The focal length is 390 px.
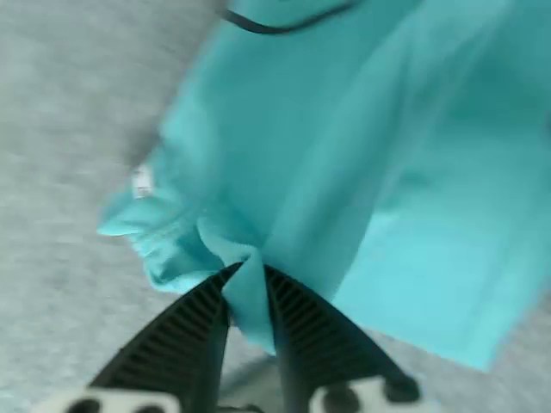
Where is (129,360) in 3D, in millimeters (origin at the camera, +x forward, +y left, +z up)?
(86, 32, -34)

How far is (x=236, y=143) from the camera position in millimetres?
195

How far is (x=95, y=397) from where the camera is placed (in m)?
0.073

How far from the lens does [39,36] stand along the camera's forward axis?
22.4 cm

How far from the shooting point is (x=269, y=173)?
0.194 meters

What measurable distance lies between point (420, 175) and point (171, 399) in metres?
0.145

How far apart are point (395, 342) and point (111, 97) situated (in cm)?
21.6

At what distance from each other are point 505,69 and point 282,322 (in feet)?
0.472

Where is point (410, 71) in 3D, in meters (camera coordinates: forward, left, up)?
(0.172, -0.060, 0.060)

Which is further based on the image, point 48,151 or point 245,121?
point 48,151

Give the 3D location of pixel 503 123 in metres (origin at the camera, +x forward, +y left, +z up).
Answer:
(0.169, -0.099, 0.036)

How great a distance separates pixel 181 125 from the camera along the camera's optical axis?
0.197 m

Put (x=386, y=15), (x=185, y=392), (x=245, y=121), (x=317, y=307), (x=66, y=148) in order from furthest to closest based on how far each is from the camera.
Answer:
(x=66, y=148)
(x=245, y=121)
(x=386, y=15)
(x=317, y=307)
(x=185, y=392)

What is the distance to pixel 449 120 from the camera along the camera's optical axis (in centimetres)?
17.3

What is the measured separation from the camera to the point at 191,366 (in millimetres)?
86

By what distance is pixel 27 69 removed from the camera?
0.760ft

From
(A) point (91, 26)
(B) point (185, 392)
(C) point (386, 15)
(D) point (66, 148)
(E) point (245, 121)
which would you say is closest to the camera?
(B) point (185, 392)

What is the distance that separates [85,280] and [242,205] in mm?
144

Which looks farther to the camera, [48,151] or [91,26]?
[48,151]

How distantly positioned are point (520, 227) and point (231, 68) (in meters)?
0.153

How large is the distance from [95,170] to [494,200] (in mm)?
220

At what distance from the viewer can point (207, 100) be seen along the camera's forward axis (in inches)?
7.58

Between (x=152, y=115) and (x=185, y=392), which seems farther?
(x=152, y=115)
